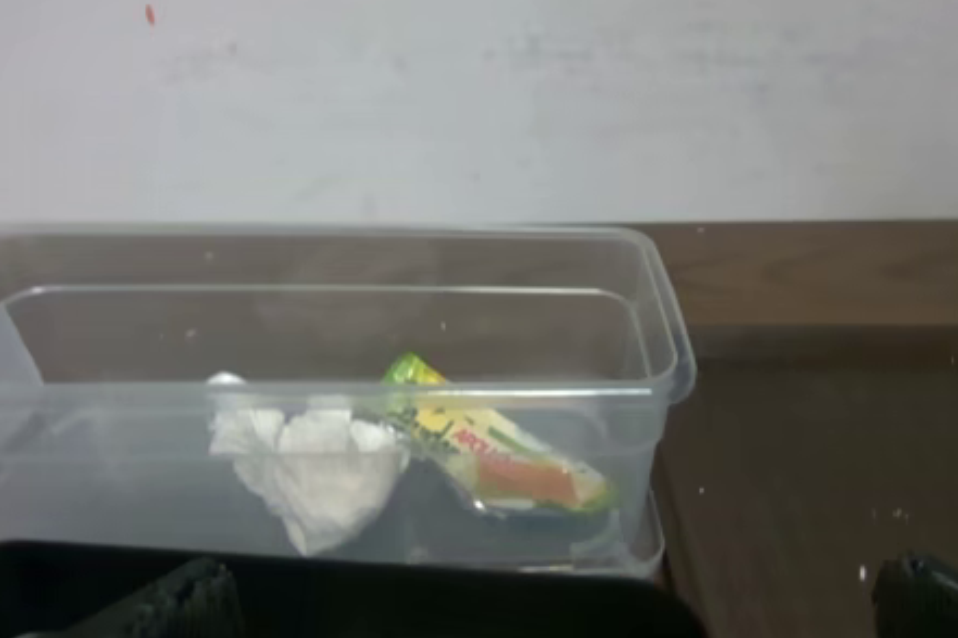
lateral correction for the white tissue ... 8.5 centimeters to the left
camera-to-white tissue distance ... 25.7 centimeters
